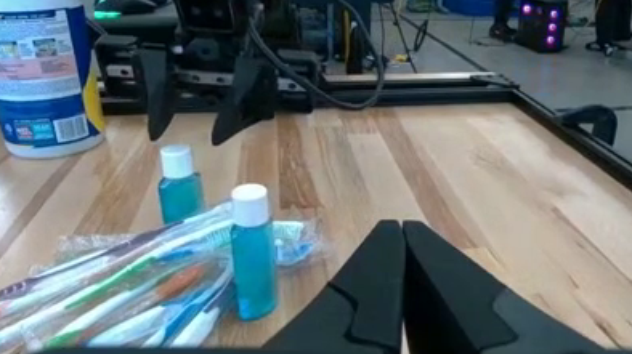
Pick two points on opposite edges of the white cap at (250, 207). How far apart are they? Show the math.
Real size ≈ 2.6 cm
Endpoints: (250, 185), (250, 226)
Size in the image = 226 - 185 = 41 px
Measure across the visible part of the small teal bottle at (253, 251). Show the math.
Real size ≈ 2.7 cm
Endpoints: (233, 253), (275, 249)
Size in the image = √((275 - 233)² + (253 - 249)²) = 42 px
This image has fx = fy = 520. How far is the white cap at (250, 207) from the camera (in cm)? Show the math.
Distance = focal length × real size / size in the image = 520 × 2.6 / 41 = 33.0 cm
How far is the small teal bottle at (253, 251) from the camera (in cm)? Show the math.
Distance = focal length × real size / size in the image = 520 × 2.7 / 42 = 33.4 cm
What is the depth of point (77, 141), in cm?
59.8
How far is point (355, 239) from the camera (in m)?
0.451
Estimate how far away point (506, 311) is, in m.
0.067
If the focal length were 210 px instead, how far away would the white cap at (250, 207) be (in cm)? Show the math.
Distance = focal length × real size / size in the image = 210 × 2.6 / 41 = 13.3 cm
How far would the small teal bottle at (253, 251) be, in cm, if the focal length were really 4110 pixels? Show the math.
Distance = focal length × real size / size in the image = 4110 × 2.7 / 42 = 264.2 cm
